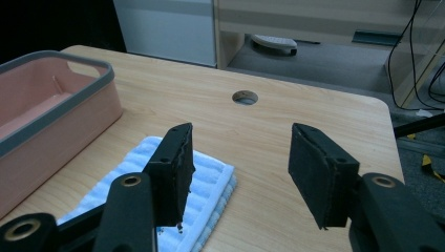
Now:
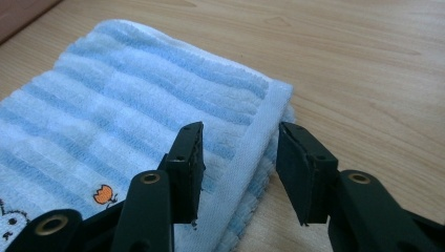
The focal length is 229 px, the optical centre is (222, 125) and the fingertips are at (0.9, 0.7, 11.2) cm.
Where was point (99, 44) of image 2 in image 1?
[147, 148]
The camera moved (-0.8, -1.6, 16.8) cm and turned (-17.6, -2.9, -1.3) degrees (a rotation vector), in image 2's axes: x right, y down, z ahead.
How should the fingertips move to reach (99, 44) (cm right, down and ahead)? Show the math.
Same point in image 1: (147, 148)
Lens distortion: small
Without the rotation = (147, 148) rotated by (17.6, 2.9, 1.3) degrees = (159, 75)
Shift in x = 159 - 99 = 60 px
Pixels from centre = 159 - 222 = -63 px
Depth = (focal length × move right - pixels from centre × move ahead) / shift = (229 × (-0.8) - (-63) × 16.8) / 60 = (-183.2 - (-1058.4)) / 60 = 875.2 / 60 = 14.6 cm
Right of the camera = (x - centre x) × depth / focal length = (99 - 222) × 14.6 / 229 = -7.8 cm
Down from the camera = (y - centre y) × depth / focal length = (44 - 125) × 14.6 / 229 = -5.2 cm
Offset = (right, down, depth) - fingertips = (-7.8, -5.2, 14.6) - (0.9, 0.7, 11.2) = (-8.7, -5.9, 3.4) cm
Between the fingers? no
